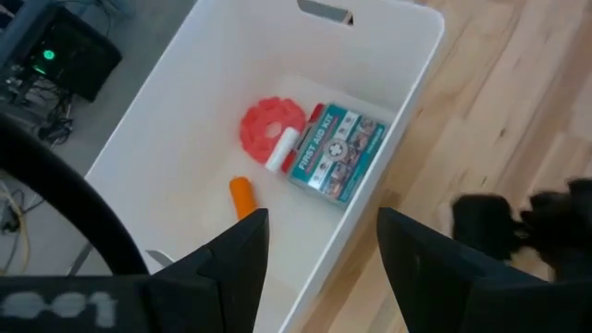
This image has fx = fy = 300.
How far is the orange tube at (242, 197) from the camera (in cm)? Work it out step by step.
Physical span ≈ 3.7 cm
Endpoints: (233, 200), (254, 194)
Span in the image = √((254 − 233)² + (200 − 194)²) = 22 px
Distance = focal length × physical span ÷ span in the image = 300 × 3.7 ÷ 22 = 50.5 cm
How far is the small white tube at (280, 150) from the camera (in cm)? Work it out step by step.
Physical span ≈ 7.7 cm
Endpoints: (269, 169), (295, 128)
Span in the image = √((295 − 269)² + (169 − 128)²) = 49 px
Distance = focal length × physical span ÷ span in the image = 300 × 7.7 ÷ 49 = 47.1 cm
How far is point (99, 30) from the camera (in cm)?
253.5
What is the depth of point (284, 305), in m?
0.46
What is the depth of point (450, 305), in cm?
6.4
